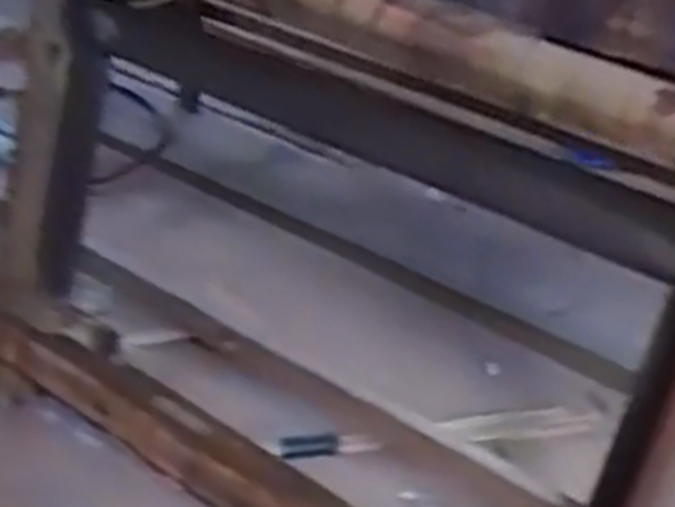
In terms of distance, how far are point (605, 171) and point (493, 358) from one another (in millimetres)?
827

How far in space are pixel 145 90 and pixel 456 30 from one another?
140.9 cm

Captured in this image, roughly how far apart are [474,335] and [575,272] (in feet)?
0.771

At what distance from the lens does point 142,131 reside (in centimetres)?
220.7

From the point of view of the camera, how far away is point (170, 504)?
50.43 inches

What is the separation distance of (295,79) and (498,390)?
68.8cm

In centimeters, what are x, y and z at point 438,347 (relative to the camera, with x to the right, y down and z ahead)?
(16.1, 15.0, 165.7)

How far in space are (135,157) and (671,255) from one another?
56.14 inches

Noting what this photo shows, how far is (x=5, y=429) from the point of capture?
138.0 centimetres

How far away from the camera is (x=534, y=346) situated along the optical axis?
5.362ft

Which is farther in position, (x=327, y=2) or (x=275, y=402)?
(x=275, y=402)

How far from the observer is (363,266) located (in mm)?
1833

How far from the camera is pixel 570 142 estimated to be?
2.789 ft

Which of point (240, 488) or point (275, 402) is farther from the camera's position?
point (275, 402)

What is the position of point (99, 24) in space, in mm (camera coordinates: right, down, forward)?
(-285, -272, 1308)

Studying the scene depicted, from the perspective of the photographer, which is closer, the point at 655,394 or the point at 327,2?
the point at 655,394

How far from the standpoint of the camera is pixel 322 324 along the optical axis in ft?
5.445

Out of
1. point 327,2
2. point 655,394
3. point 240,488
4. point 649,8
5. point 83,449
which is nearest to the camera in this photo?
point 649,8

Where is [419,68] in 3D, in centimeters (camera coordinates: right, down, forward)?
(7.1, -15.6, 91.2)

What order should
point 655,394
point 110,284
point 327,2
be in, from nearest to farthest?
1. point 655,394
2. point 327,2
3. point 110,284

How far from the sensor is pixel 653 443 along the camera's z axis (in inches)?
32.44

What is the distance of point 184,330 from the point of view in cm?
150.2

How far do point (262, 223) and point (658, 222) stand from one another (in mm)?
1089
